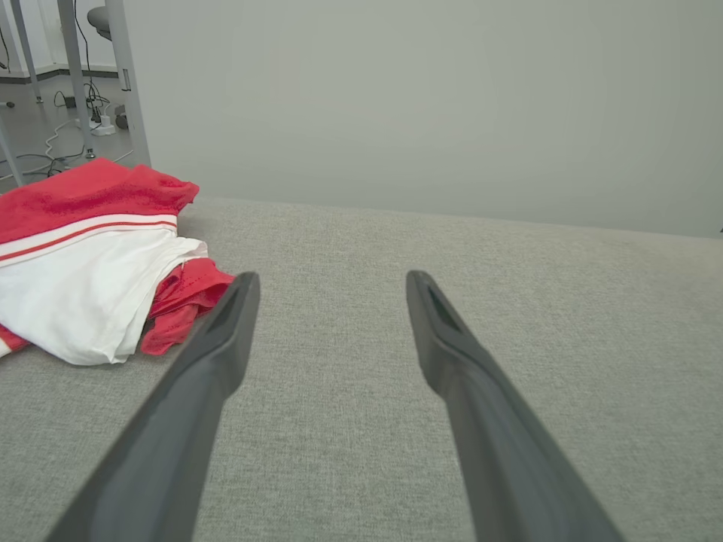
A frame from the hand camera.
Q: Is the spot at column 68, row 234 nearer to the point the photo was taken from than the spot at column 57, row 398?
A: no
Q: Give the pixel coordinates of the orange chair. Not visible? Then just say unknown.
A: unknown
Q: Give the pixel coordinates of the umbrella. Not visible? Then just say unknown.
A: unknown
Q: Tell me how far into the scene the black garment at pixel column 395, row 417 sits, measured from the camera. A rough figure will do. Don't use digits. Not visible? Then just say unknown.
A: unknown
